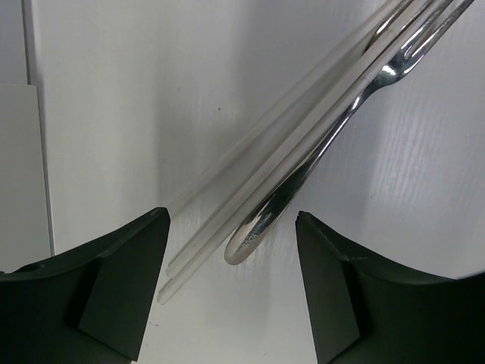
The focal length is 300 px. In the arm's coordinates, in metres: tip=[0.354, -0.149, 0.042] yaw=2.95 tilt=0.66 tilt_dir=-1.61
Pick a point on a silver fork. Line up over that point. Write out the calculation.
Silver fork: at (255, 227)
Going straight down, the gripper lands at: (238, 201)
Gap right in the image ≈ 0.010 m
Gap up in the image ≈ -0.016 m
Image right, in the arm's axes = (cos(yaw), sin(yaw)) = (cos(2.95), sin(2.95)) = (-0.982, 0.190)
Image up, in the arm's axes = (-sin(yaw), cos(yaw)) = (-0.190, -0.982)
Move = gap right * image right + gap up * image up = 0.010 * (-0.982, 0.190) + (-0.016) * (-0.190, -0.982) = (-0.007, 0.018) m
Goal = tip + move = (0.354, -0.149) + (-0.007, 0.018) = (0.347, -0.131) m
Distance to move = sqrt((-0.007)^2 + 0.018^2) = 0.019 m
Lined up to begin with (within 0.02 m)? 0.019 < 0.02, so yes
